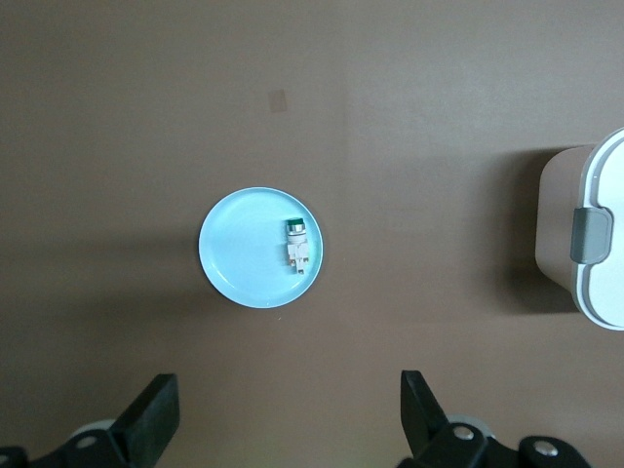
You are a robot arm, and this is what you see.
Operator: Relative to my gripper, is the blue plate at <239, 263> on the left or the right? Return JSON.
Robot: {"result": "left"}
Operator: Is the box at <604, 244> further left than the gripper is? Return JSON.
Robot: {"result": false}
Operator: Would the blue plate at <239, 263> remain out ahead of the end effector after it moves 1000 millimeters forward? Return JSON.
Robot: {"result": false}
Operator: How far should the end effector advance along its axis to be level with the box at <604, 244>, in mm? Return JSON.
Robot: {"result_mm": 262}
